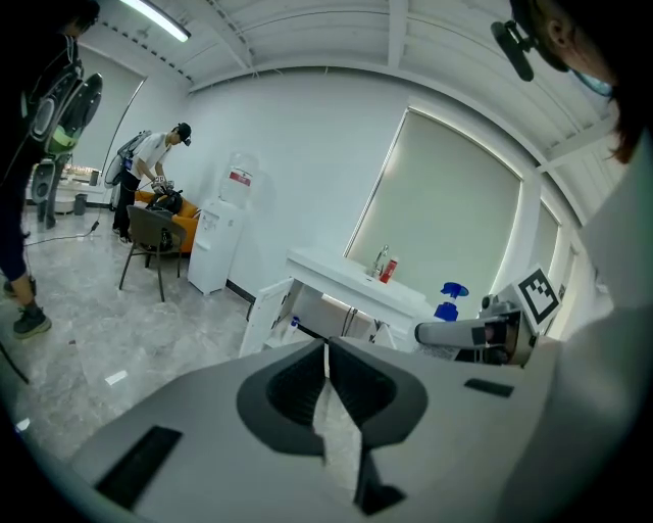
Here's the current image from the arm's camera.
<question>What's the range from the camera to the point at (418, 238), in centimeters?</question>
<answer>about 128.3 cm</answer>
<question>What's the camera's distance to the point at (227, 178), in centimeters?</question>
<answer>about 109.4 cm</answer>
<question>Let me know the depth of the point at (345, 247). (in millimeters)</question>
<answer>about 1285 mm</answer>
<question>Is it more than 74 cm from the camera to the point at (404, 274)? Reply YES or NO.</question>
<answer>YES</answer>
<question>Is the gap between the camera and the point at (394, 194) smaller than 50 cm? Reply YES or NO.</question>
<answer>NO</answer>
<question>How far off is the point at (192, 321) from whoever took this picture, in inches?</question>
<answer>about 35.7 in</answer>
